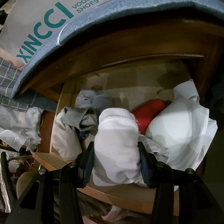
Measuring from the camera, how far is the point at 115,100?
1.011 feet

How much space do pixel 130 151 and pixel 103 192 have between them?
0.07 m

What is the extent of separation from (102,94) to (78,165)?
229 millimetres

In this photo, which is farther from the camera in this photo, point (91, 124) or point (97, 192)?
point (91, 124)

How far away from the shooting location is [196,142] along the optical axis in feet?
0.32

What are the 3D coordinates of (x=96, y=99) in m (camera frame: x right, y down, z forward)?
(-0.042, -0.032, 0.281)

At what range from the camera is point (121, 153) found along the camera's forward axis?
0.10 metres

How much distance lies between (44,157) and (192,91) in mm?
337

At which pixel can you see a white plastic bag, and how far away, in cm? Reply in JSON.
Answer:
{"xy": [185, 127], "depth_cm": 12.3}

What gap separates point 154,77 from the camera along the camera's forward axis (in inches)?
10.58

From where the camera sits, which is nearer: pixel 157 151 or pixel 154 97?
pixel 157 151

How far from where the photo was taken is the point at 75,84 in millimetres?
364

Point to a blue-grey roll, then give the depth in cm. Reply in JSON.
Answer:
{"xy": [102, 102], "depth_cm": 27.6}

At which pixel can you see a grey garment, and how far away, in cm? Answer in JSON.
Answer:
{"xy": [75, 119], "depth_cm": 22.2}

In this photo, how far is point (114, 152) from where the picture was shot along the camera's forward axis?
0.320ft

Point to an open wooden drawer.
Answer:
[125,196]

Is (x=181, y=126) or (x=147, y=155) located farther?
(x=181, y=126)

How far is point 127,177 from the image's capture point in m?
0.09

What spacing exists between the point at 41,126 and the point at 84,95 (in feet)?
3.32

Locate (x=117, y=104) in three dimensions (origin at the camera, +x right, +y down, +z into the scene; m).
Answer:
(0.017, -0.020, 0.299)

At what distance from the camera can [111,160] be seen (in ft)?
0.31
